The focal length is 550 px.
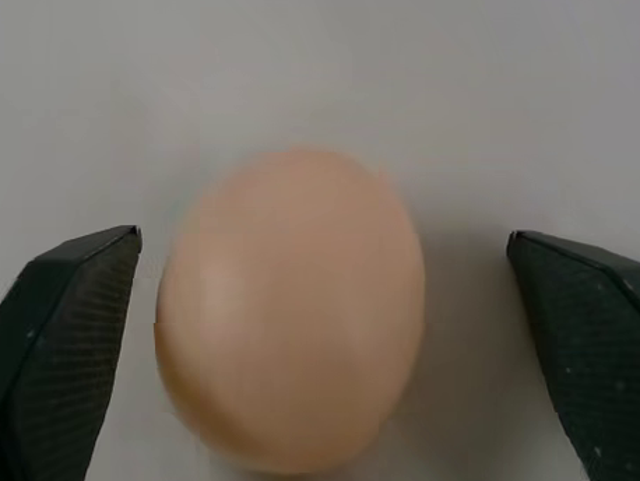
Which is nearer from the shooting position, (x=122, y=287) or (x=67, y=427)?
(x=67, y=427)

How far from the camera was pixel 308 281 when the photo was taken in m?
0.077

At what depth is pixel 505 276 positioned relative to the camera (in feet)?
0.334

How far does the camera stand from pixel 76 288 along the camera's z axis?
0.232ft

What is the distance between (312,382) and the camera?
0.251 feet

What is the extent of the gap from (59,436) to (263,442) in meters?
0.027

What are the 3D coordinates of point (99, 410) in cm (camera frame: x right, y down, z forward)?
(-3.2, 2.5, 8.0)

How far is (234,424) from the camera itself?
0.077m

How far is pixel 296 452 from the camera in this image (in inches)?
3.07

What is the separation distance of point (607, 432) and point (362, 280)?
0.037 metres

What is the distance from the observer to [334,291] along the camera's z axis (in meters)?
0.077

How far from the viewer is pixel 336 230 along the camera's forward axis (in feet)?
0.270

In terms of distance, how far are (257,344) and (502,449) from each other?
1.69 inches

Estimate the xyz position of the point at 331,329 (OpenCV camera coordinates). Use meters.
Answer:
(0.001, 0.012, 0.076)

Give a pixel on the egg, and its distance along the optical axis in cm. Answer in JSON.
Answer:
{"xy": [291, 308], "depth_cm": 7.6}

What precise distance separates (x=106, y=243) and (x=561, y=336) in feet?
0.229
